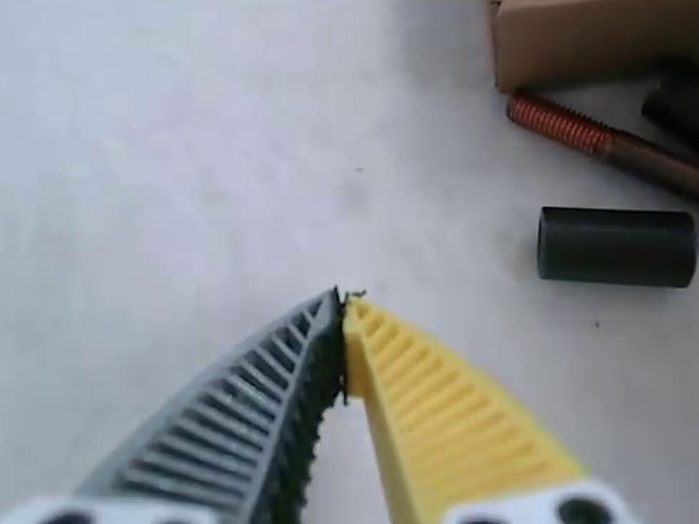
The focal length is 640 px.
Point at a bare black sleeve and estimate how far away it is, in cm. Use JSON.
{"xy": [617, 247], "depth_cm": 15.1}
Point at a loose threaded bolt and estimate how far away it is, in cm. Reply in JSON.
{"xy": [631, 157], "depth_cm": 16.5}
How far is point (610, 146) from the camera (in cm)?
16.7
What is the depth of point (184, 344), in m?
0.18
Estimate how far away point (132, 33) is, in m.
0.23
